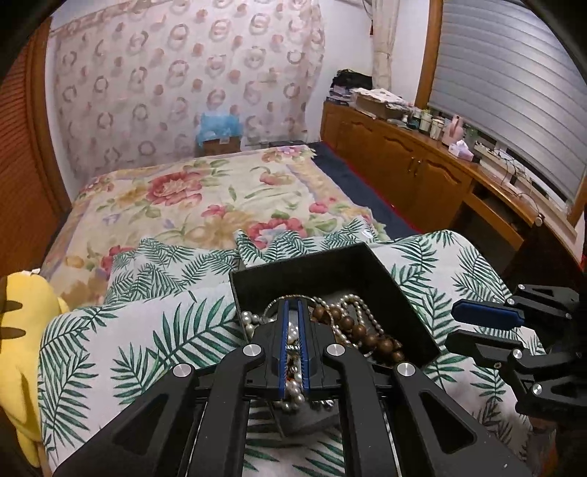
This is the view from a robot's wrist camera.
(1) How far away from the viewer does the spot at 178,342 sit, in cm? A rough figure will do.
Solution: approx. 17 cm
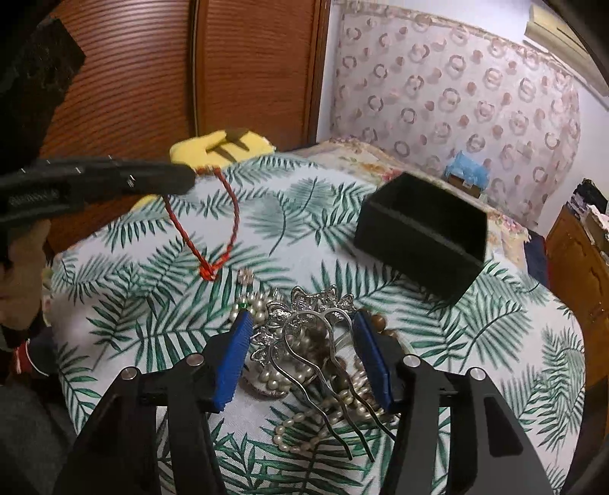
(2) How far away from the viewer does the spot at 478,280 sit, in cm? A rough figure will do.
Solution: approx. 22 cm
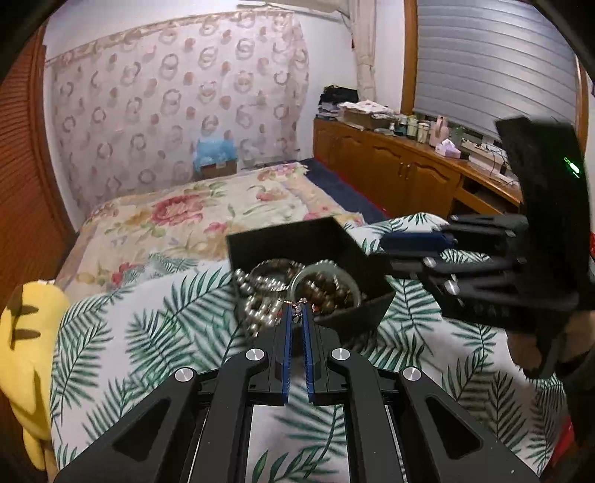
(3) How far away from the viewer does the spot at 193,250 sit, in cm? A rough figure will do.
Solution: approx. 72 cm
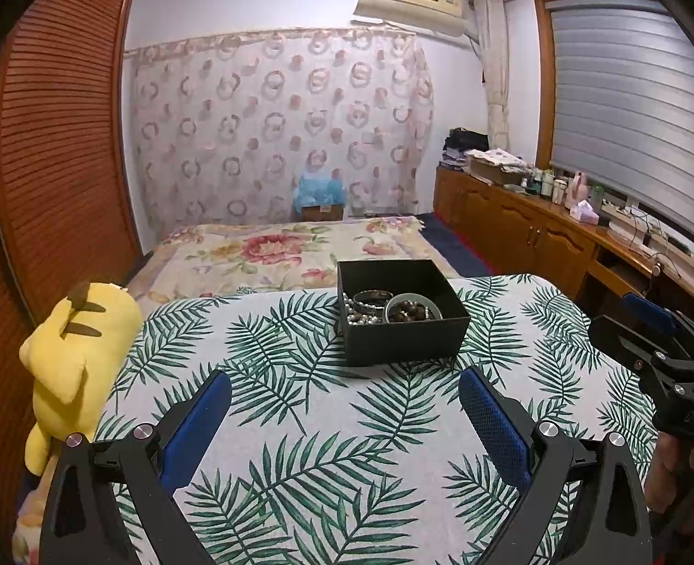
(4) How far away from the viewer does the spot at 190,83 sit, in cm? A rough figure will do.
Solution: approx. 141 cm
